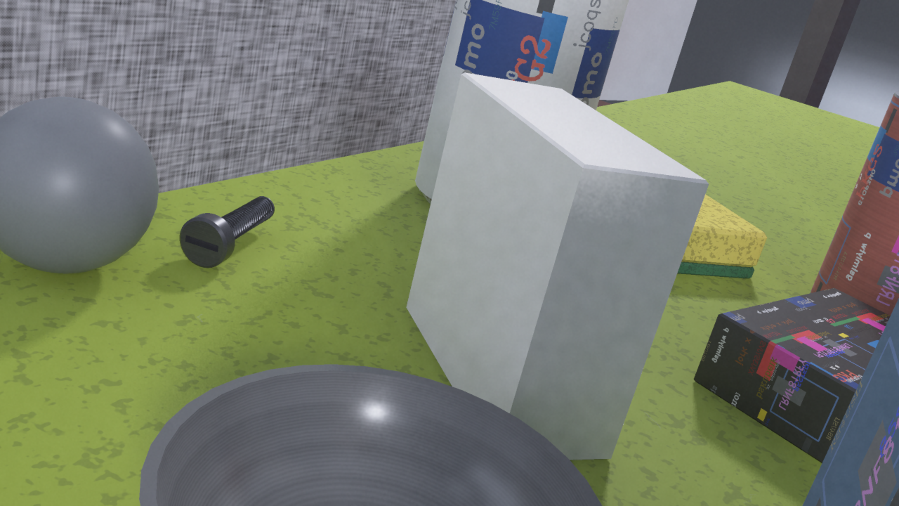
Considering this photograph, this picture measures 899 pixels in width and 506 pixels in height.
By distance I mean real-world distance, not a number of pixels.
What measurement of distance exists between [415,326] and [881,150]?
228 mm

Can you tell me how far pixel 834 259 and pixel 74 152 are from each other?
32.8cm

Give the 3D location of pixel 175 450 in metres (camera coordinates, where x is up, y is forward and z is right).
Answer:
(-0.041, 0.185, -0.057)

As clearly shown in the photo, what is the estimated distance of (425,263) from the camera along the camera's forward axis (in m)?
0.31

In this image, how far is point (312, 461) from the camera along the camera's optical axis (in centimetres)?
21.8

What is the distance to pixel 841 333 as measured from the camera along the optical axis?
327 mm

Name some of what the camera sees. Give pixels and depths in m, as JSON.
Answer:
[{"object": "box", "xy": [549, 258], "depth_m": 0.231}, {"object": "bolt", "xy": [219, 233], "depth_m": 0.315}]

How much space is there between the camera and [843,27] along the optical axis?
2.37m

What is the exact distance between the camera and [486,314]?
26.4 cm

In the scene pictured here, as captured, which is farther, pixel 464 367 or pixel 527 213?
pixel 464 367

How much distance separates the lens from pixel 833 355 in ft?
1.00

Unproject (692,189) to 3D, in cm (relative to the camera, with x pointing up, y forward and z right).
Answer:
(1.7, 23.3, 6.4)

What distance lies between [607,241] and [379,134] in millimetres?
803

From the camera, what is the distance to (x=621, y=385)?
255 mm

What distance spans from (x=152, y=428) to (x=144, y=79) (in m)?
0.53

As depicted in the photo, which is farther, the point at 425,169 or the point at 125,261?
the point at 425,169

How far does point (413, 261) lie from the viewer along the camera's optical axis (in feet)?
1.22

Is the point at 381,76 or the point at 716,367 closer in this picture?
the point at 716,367
